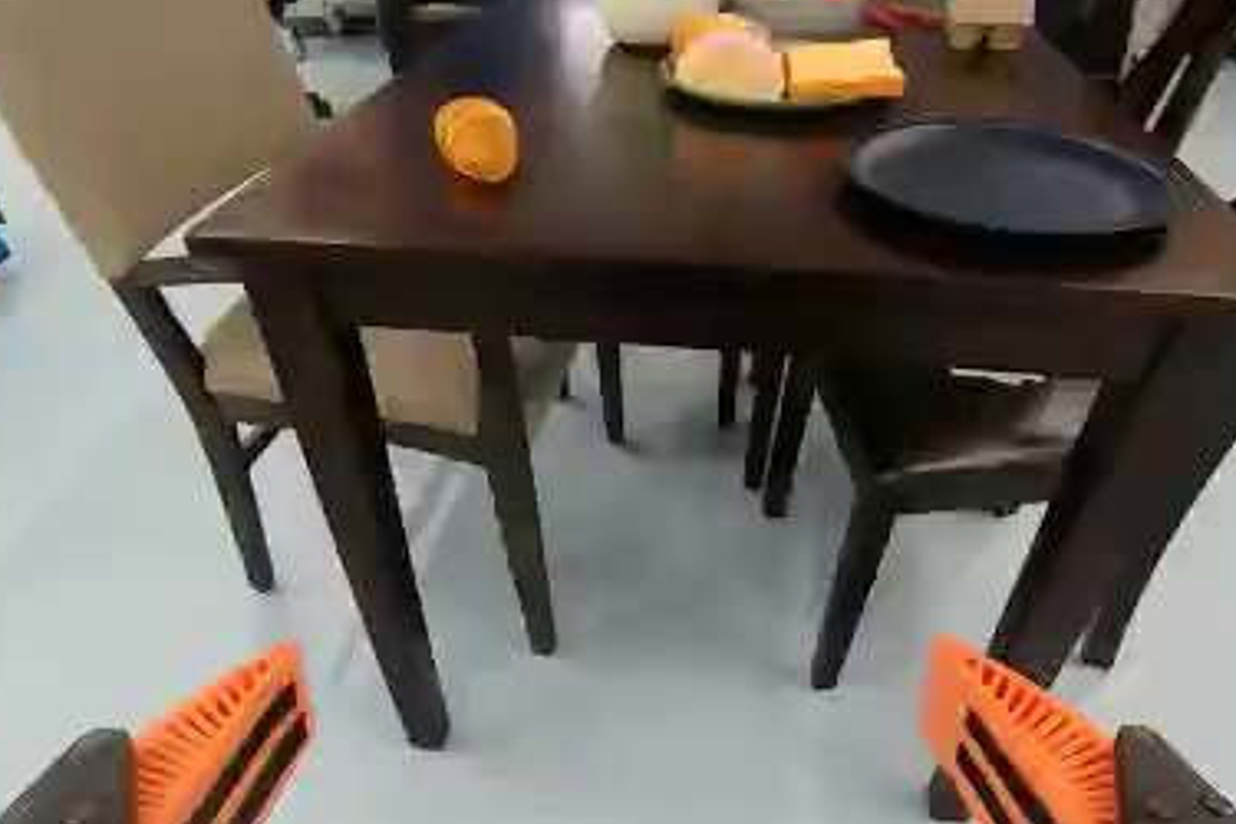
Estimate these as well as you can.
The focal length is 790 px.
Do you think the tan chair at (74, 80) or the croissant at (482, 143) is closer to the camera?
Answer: The croissant.
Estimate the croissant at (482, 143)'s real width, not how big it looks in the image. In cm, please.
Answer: 7.0 cm.
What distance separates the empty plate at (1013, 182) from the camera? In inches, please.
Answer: 24.9 in.
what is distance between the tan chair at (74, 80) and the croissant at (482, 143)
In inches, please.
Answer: 19.1 in.
